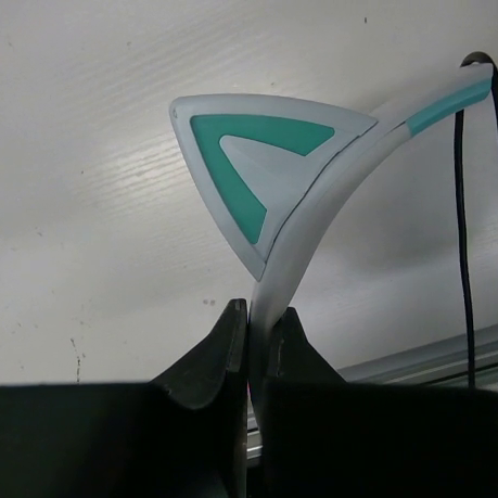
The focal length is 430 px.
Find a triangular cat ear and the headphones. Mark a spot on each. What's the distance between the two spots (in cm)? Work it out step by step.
Triangular cat ear: at (256, 151), depth ≈ 11.0 cm
Headphones: at (276, 163), depth ≈ 11.1 cm
Gap in the image plane ≈ 0.6 cm
Depth gap = 11.1 − 11.0 = 0.1 cm
Straight-line distance = √(gap in the image plane² + depth gap²) = √(0.6² + 0.1²) = 0.6 cm
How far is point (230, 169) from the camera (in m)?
0.11
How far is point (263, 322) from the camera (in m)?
0.12
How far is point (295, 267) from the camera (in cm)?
11.9
